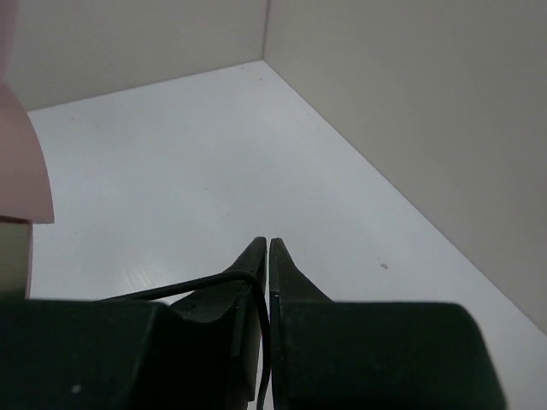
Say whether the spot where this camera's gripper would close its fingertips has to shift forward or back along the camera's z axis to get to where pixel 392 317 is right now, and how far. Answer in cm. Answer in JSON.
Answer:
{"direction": "back", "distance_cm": 11.6}

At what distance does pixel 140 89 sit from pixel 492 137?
0.645 m

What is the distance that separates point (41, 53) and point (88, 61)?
71mm

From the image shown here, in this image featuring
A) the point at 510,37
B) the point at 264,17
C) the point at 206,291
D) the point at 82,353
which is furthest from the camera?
the point at 264,17

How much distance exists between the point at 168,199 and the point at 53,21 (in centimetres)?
33.8

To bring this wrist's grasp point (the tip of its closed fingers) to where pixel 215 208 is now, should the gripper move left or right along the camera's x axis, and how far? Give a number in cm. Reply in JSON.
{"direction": "left", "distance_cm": 10.0}

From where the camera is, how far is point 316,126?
71.8cm

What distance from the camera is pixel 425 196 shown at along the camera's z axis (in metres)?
0.599

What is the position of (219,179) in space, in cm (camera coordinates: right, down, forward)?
(-10.8, -4.0, 58.4)

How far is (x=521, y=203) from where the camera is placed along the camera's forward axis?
468mm

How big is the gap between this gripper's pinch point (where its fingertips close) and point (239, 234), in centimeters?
38.2

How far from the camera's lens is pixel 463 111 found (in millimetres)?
483

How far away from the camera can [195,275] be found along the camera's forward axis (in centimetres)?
47.3

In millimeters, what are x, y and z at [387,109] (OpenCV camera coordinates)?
(189, -164, 592)

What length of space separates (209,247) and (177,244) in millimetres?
48

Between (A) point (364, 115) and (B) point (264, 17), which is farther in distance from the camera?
(B) point (264, 17)

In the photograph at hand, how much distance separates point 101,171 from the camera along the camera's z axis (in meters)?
0.551

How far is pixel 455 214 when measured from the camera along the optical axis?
0.564m

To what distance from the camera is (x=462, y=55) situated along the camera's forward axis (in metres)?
0.453

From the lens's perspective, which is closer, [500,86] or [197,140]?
[500,86]

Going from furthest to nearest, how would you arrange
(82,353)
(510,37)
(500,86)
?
(500,86) > (510,37) > (82,353)

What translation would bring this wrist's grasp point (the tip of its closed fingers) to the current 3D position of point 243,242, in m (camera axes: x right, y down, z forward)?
(-0.053, 0.042, 0.370)

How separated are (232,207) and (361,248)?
0.223 m

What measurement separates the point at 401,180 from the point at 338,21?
12.34 inches

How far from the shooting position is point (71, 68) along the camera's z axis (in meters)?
0.594

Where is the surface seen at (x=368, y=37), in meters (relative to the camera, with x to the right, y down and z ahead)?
(0.148, -0.280, 0.564)

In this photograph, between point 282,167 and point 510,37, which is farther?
point 282,167
